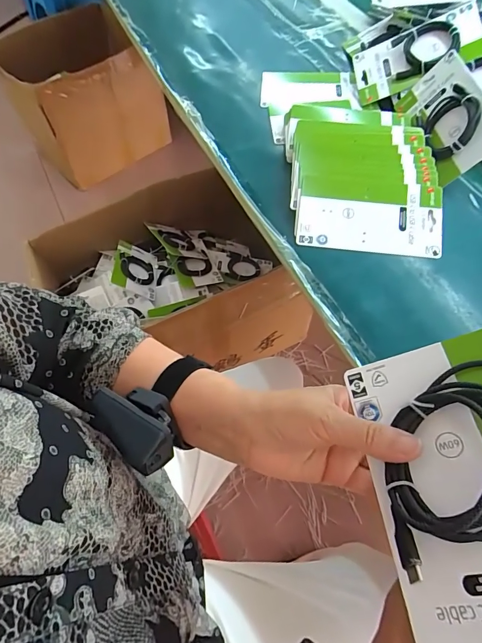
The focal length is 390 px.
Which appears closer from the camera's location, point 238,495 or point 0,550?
point 0,550

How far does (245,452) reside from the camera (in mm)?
271

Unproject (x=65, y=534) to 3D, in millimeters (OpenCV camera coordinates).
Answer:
(-91, 111, 201)

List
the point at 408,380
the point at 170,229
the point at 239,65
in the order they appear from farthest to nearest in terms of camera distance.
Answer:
1. the point at 170,229
2. the point at 239,65
3. the point at 408,380

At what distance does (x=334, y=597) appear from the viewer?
47.6 cm

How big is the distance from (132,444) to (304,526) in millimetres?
870

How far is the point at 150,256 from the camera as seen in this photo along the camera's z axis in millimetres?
961

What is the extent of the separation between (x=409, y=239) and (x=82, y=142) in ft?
4.673

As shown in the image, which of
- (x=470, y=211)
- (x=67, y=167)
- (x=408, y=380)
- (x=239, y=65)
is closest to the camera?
(x=408, y=380)

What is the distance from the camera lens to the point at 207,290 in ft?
2.944

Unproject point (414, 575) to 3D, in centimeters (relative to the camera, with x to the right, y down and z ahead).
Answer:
(8.8, 12.9, 19.7)

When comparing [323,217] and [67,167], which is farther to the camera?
[67,167]

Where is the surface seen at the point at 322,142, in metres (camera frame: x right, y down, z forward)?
(0.117, -0.257, 0.553)

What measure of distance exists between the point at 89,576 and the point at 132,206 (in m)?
0.854

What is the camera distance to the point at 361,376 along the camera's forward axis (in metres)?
0.276

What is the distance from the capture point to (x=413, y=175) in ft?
1.689

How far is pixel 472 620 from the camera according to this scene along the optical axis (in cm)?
19.6

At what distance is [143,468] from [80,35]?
201.2 cm

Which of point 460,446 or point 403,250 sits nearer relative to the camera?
point 460,446

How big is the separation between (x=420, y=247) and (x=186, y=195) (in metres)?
0.652

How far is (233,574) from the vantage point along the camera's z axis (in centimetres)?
49.6

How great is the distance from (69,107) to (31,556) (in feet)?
5.192

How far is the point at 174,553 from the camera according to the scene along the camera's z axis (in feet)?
1.017
